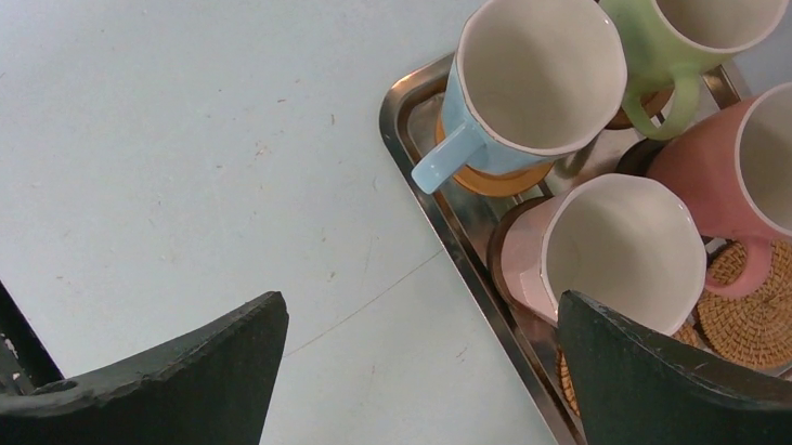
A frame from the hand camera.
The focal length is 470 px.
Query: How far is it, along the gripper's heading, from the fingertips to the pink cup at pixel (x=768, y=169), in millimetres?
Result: 131 millimetres along the approach axis.
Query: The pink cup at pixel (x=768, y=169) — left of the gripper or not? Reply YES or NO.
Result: NO
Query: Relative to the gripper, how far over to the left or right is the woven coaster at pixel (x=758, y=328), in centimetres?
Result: Around 25.0 centimetres to the right.
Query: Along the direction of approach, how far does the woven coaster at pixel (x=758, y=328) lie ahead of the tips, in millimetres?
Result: About 89 millimetres, forward only.
